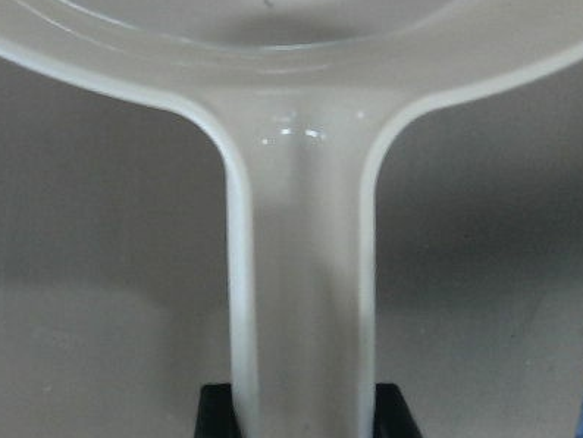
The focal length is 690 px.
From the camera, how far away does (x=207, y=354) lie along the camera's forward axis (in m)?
0.21

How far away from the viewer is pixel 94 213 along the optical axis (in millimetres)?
200

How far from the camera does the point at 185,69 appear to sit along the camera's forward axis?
177 millimetres

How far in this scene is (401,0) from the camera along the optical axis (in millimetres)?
201

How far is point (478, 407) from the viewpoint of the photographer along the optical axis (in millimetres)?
234

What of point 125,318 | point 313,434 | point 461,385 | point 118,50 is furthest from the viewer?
point 461,385

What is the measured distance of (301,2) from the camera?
7.76 inches

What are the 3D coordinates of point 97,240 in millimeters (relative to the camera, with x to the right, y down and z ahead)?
(-58, 6, 202)

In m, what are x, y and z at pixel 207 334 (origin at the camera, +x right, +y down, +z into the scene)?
(-0.026, 0.036, 0.213)

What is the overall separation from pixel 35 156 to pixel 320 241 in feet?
0.30

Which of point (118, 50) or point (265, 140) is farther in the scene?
point (118, 50)

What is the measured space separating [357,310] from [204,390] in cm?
3.8

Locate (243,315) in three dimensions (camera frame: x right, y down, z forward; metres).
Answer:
(-0.010, 0.021, 0.147)

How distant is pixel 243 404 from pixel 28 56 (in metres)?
0.09

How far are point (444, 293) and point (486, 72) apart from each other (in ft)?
0.29

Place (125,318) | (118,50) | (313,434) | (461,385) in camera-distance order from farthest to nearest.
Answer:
(461,385) → (125,318) → (118,50) → (313,434)

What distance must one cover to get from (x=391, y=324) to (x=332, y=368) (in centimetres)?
7.7

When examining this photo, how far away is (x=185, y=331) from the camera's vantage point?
21.2 centimetres

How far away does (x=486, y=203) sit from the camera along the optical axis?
21.8 cm

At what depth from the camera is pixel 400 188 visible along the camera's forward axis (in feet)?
0.70

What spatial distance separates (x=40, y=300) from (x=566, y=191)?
0.17m

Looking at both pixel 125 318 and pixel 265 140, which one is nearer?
pixel 265 140

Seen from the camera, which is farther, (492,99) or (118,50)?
(492,99)
